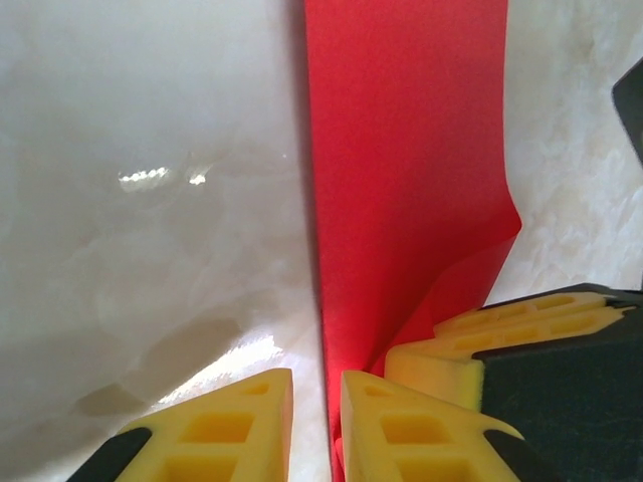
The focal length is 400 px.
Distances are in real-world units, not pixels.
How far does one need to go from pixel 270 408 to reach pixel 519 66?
6.16 inches

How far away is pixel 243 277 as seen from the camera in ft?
0.337

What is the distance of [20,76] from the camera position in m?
0.070

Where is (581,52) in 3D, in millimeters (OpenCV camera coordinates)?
(121, -88, 178)

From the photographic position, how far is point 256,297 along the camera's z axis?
0.347ft

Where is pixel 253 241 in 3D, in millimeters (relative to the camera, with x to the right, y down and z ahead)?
(-16, -1, 103)

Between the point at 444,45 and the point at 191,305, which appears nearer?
the point at 191,305

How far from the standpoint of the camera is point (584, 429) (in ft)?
0.250

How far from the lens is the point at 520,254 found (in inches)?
7.05

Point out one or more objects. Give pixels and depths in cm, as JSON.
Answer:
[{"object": "paper", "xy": [402, 151], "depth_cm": 12.5}]

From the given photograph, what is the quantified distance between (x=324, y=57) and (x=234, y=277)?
0.204ft

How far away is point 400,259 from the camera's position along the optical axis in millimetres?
133

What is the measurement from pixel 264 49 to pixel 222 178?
3.3 centimetres

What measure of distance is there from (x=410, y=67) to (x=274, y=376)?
0.320 feet

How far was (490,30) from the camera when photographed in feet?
0.453

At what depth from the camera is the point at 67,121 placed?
0.075 meters

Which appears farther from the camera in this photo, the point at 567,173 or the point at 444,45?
the point at 567,173

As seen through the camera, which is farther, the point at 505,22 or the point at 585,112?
the point at 585,112
